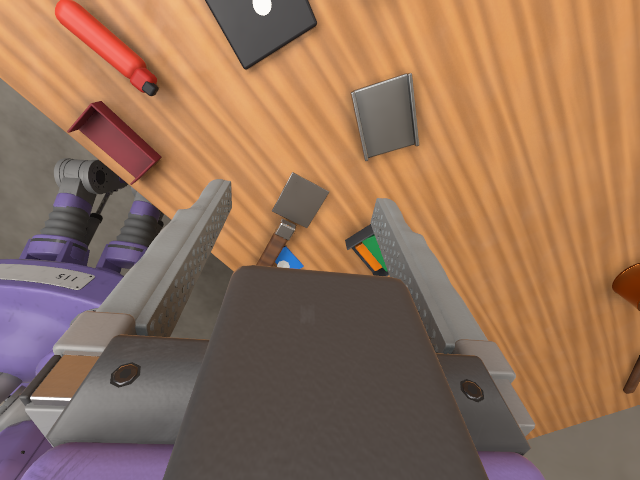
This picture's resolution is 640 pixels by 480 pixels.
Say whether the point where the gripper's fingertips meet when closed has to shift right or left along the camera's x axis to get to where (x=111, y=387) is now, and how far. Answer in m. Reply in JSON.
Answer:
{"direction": "left", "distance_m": 0.027}

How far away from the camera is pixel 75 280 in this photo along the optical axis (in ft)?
1.906

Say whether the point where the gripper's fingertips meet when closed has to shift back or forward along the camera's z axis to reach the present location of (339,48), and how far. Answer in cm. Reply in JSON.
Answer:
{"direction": "forward", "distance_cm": 21.5}

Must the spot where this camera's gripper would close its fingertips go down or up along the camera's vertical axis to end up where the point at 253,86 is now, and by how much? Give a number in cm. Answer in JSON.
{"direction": "up", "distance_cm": 19.0}

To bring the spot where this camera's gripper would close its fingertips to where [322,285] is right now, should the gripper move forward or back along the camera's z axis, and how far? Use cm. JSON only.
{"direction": "back", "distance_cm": 11.9}

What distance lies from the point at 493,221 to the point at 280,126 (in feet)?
1.353

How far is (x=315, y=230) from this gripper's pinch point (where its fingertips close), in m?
0.364

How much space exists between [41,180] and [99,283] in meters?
1.048

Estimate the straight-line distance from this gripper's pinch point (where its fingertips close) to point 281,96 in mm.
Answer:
306

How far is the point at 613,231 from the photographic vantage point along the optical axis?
0.558m

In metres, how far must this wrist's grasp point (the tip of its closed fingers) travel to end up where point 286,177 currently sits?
0.321

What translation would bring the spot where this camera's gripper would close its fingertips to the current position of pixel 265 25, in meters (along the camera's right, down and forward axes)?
(-0.058, -0.243, 0.193)

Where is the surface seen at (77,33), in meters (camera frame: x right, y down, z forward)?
(-0.283, -0.241, 0.341)

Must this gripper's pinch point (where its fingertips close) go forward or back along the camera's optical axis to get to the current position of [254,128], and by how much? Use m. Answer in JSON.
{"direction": "forward", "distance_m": 0.265}

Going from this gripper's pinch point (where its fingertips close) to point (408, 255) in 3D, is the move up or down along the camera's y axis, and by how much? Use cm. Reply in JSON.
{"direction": "down", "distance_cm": 2.8}

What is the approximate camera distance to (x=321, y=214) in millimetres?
514

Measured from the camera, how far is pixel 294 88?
1.331ft

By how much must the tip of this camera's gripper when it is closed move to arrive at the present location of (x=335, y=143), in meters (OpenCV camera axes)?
(0.033, -0.127, 0.281)

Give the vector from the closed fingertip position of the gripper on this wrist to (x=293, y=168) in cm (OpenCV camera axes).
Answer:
(-3.3, -9.3, 30.0)

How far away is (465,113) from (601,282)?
1.703ft
